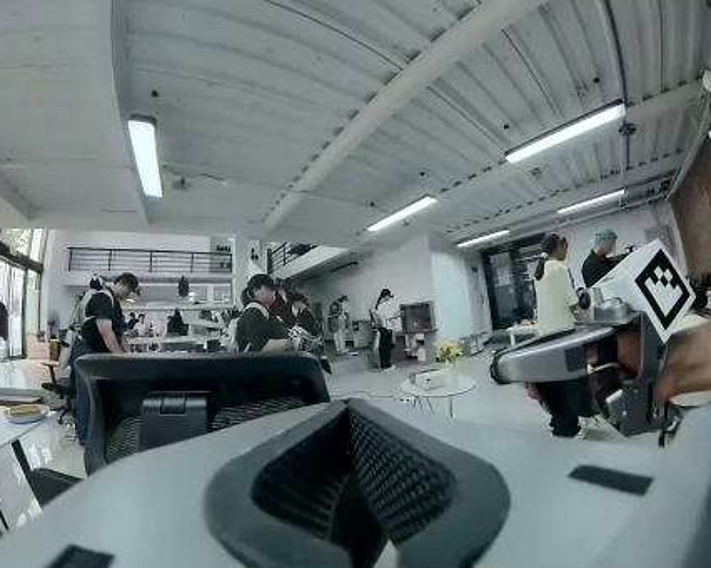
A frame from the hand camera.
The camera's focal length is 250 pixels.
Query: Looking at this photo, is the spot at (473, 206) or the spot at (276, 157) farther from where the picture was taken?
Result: the spot at (473, 206)
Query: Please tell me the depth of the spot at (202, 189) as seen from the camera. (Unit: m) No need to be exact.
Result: approx. 2.8 m
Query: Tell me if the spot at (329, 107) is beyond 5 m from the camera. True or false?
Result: false
